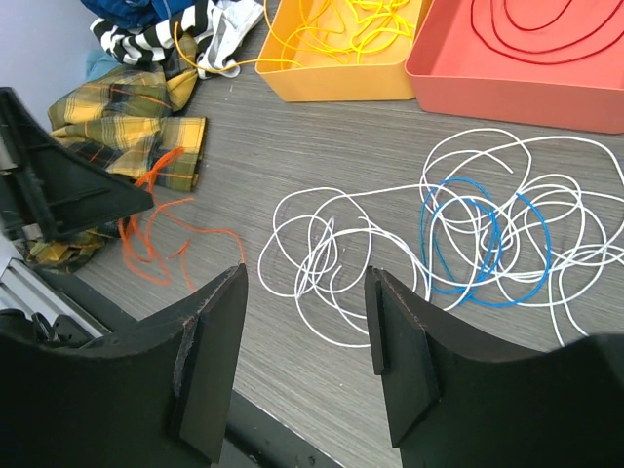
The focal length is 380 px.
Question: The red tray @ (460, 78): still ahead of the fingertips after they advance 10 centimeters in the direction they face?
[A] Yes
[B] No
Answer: A

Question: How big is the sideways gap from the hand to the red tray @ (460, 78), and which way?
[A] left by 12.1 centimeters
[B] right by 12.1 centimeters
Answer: B

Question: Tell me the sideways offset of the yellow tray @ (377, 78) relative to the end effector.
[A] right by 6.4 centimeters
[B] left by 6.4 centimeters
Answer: A

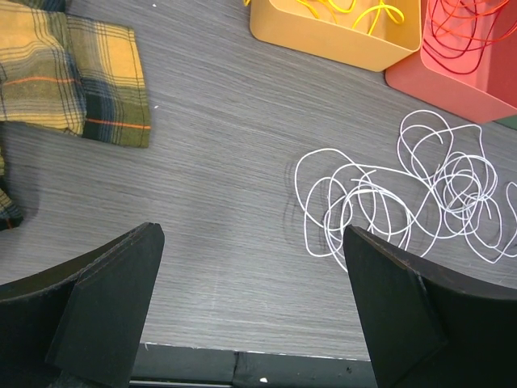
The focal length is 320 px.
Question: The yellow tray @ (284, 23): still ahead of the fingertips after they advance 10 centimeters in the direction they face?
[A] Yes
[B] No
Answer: A

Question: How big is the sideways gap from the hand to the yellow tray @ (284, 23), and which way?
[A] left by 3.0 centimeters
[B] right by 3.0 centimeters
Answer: B

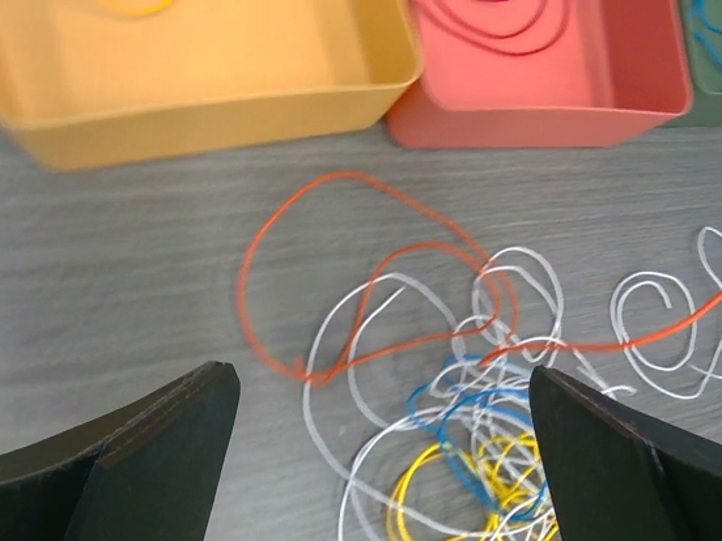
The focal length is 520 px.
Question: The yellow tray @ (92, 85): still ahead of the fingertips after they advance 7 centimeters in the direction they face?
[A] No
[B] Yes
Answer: B

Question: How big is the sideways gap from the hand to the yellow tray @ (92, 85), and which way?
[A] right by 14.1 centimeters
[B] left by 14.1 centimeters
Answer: B

